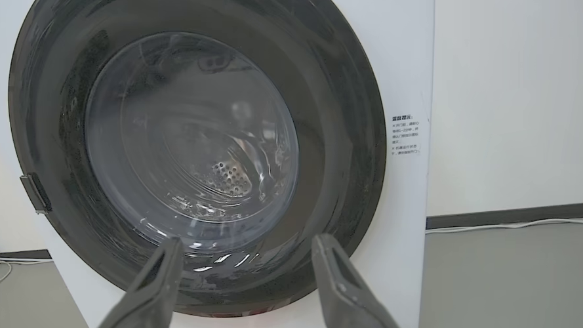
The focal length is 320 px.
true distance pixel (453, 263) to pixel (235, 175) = 72.0 cm.
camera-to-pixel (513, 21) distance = 88.9 cm.
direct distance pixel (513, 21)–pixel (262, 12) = 79.9 cm.
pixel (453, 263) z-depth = 90.2 cm.
